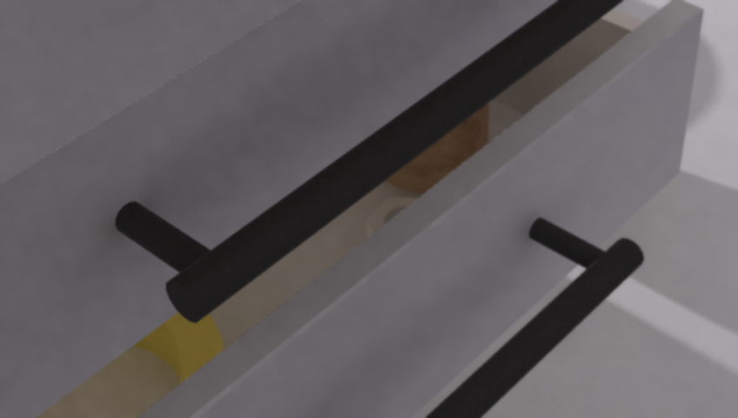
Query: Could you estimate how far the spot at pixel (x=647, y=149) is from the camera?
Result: Roughly 47.2 cm.
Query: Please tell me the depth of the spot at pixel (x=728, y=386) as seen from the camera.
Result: Around 57.3 cm.
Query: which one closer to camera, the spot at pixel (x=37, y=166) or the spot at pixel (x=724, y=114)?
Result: The spot at pixel (x=37, y=166) is closer.
